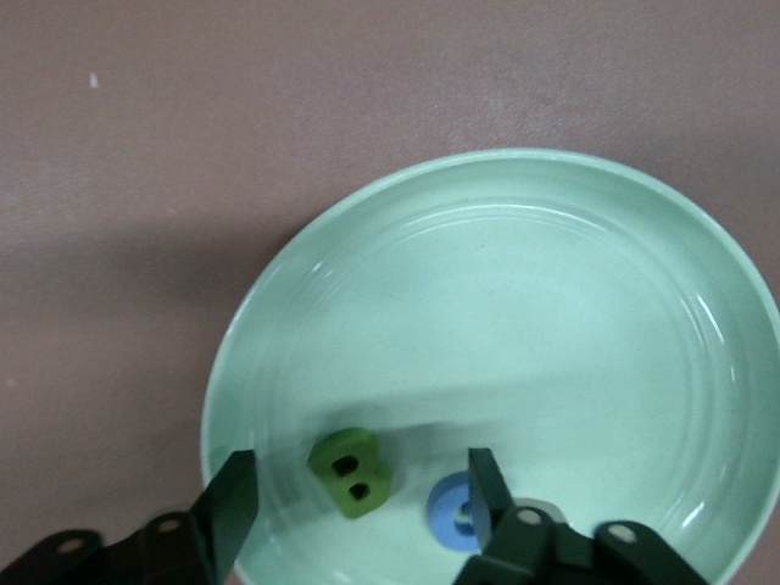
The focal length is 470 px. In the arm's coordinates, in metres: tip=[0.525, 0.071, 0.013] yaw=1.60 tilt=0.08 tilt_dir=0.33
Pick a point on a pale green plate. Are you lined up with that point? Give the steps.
Pale green plate: pixel (538, 305)
Going straight down, the gripper lands at: (362, 458)
Error right in the image: about 0.063 m
Error up in the image: about 0.054 m
Image right, in the arm's axes = (cos(yaw), sin(yaw)) = (cos(1.60), sin(1.60)) = (-0.029, 1.000)
Image up, in the arm's axes = (-sin(yaw), cos(yaw)) = (-1.000, -0.029)
Move = error right * image right + error up * image up = 0.063 * (-0.029, 1.000) + 0.054 * (-1.000, -0.029) = (-0.056, 0.061) m
New position = tip + move = (0.525, 0.071) + (-0.056, 0.061) = (0.469, 0.132) m
Length of the move = sqrt((-0.056)^2 + 0.061^2) = 0.083 m
Lined up (within 0.02 m)? 0.083 >= 0.02, so no
